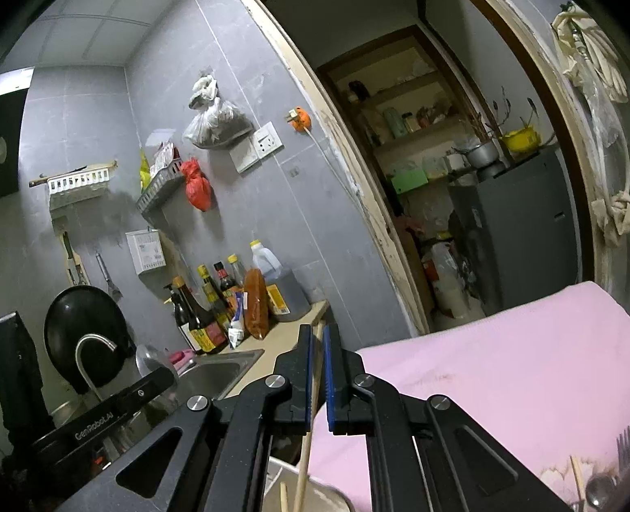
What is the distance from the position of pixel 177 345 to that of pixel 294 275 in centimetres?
52.3

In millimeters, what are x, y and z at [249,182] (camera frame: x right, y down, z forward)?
(-197, -225, 720)

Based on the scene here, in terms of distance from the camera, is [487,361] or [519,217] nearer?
[487,361]

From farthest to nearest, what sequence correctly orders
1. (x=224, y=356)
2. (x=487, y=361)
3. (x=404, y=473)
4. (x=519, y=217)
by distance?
(x=519, y=217) > (x=224, y=356) > (x=487, y=361) > (x=404, y=473)

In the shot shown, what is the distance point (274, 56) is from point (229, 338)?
86.6cm

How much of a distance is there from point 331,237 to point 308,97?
403mm

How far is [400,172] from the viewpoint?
1.64 meters

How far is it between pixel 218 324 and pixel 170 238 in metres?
0.44

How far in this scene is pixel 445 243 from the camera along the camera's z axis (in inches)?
58.54

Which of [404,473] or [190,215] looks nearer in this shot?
[404,473]

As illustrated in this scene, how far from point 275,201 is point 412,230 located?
3.751 feet

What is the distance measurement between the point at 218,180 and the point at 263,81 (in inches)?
13.95

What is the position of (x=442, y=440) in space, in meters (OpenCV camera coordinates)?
(0.035, 0.049, 0.047)

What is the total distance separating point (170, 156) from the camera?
743mm

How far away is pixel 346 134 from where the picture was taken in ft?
2.01

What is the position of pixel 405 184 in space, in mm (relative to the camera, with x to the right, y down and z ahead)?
(620, -497, 1603)

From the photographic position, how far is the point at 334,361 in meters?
0.09

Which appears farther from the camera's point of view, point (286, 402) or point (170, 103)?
point (170, 103)

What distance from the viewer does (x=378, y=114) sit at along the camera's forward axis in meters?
1.65

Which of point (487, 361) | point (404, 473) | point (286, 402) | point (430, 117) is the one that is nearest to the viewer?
point (404, 473)

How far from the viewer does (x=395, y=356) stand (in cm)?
34.4

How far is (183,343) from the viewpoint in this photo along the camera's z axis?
0.81 meters

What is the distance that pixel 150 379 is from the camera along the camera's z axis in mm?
144
